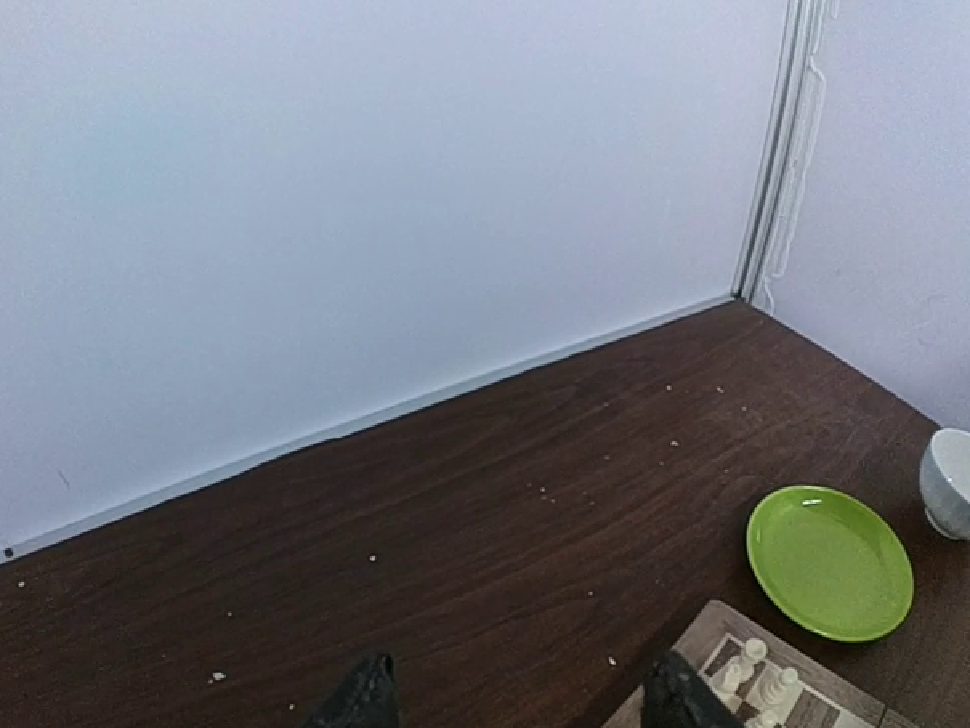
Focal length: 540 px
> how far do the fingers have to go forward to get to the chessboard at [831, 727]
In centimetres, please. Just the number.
8.0
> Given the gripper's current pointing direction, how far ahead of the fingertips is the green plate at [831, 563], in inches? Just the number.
8.5
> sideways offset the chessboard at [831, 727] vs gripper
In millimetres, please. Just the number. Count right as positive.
184
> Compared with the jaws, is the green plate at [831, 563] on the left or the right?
right
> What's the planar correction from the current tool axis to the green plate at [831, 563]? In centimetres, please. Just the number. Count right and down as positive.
24.3, 18.0
